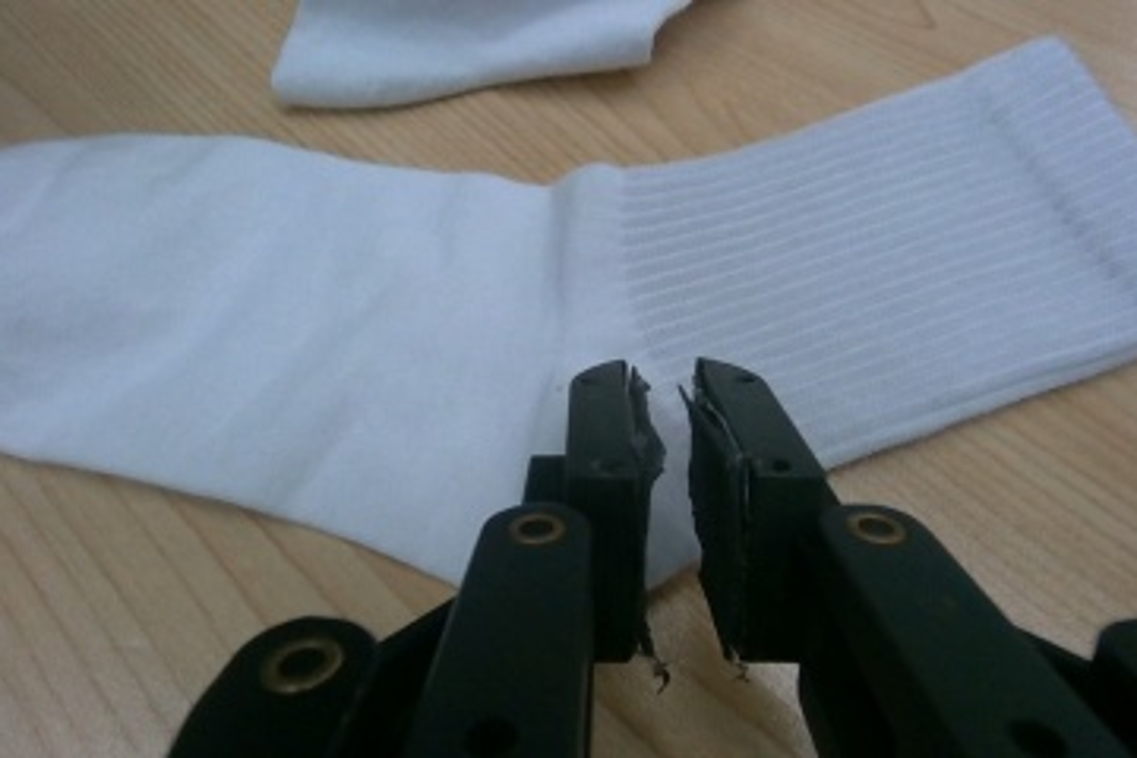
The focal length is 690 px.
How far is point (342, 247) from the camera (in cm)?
15.0
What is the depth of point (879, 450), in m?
0.121
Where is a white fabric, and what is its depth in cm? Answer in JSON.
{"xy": [374, 52], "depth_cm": 16.2}
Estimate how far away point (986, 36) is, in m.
0.160
